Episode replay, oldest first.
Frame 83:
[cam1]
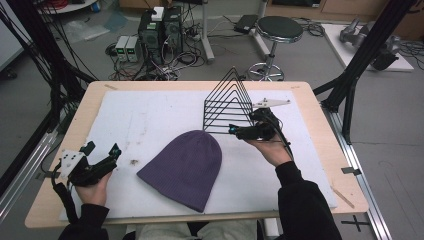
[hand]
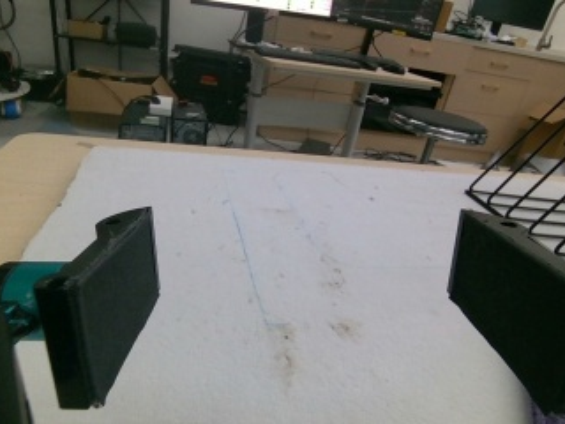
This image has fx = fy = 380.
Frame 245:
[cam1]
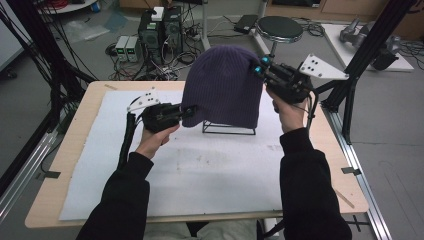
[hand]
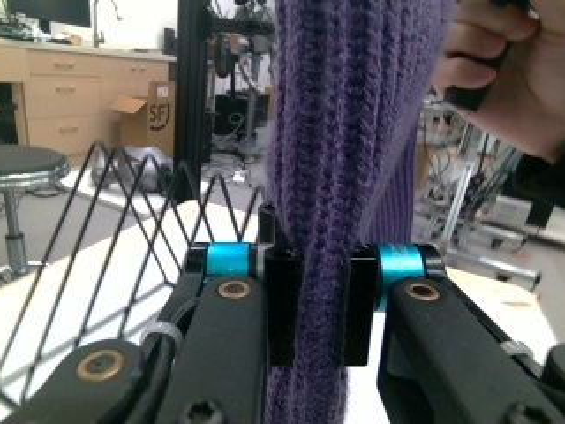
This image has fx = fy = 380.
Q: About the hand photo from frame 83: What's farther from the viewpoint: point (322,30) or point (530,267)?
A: point (322,30)
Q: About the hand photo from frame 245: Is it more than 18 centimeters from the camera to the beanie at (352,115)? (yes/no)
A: no
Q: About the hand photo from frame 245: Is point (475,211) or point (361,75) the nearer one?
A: point (361,75)
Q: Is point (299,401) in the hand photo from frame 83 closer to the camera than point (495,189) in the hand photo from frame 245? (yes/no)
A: yes
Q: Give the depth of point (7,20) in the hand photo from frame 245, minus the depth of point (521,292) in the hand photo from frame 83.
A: 233 centimeters
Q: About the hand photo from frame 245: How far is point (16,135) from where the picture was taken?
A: 249 centimeters
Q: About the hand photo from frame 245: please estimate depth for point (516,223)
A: 257 centimeters
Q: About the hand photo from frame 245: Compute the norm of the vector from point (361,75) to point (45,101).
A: 303 centimeters
